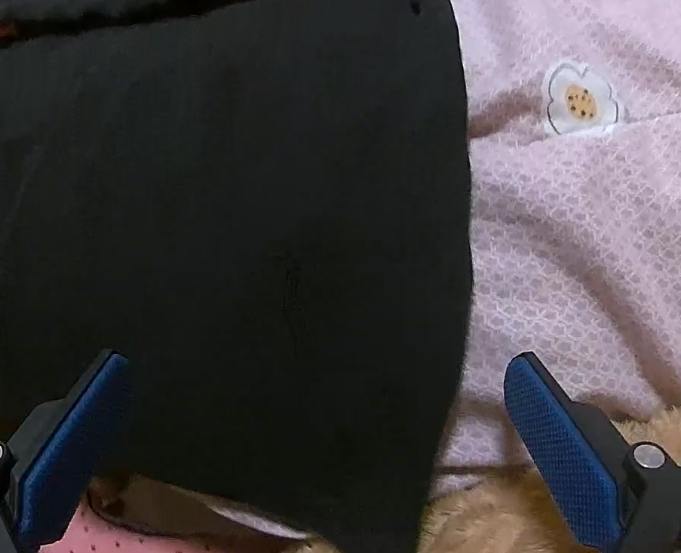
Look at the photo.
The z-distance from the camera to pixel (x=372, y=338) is 12.4 centimeters.
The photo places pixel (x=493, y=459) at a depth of 12.6 centimeters.
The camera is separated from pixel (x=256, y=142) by 15.3 centimeters.
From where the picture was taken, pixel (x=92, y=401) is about 9.0 centimeters away.
